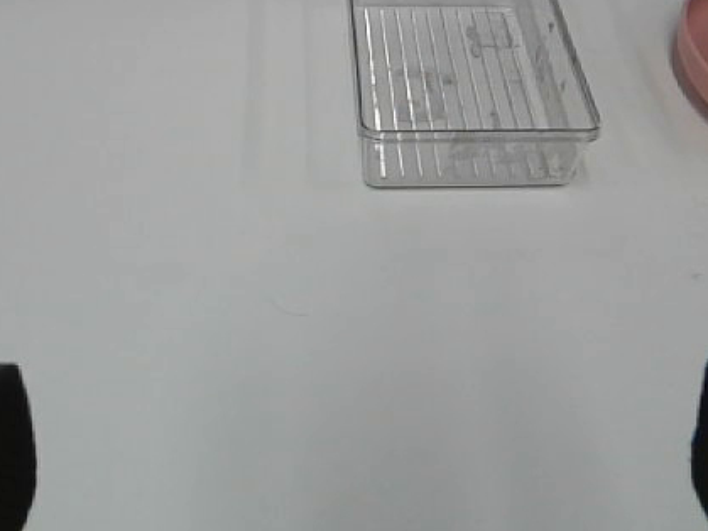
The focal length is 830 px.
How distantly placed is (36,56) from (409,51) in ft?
0.783

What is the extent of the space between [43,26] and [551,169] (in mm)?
338

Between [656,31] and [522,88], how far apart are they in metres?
0.121

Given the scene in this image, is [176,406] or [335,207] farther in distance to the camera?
[335,207]

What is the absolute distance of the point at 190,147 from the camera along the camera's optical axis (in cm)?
48.2

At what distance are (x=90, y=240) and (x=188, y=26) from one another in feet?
0.607

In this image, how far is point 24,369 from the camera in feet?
1.287

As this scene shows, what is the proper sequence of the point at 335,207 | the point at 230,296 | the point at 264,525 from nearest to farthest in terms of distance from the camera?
the point at 264,525, the point at 230,296, the point at 335,207

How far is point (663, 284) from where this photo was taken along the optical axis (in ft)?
1.440

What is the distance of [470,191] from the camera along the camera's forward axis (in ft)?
1.552

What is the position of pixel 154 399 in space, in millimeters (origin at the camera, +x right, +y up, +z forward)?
(-90, -60, 386)

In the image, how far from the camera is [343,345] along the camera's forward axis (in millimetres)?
407

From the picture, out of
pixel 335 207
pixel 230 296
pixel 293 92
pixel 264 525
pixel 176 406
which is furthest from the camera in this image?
pixel 293 92

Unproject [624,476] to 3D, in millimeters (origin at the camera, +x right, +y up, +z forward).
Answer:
(119, -92, 375)

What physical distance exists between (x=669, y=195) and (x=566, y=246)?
0.077 m

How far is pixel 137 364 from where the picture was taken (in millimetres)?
396

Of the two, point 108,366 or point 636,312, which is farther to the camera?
point 636,312

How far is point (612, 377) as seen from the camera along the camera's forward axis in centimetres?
40.4

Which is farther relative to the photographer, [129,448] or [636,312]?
[636,312]

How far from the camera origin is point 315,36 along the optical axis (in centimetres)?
54.9

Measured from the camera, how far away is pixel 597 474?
1.231ft

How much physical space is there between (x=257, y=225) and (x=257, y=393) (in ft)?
0.327

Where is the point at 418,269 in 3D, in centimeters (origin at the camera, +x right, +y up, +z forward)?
(3.4, -0.2, 43.8)
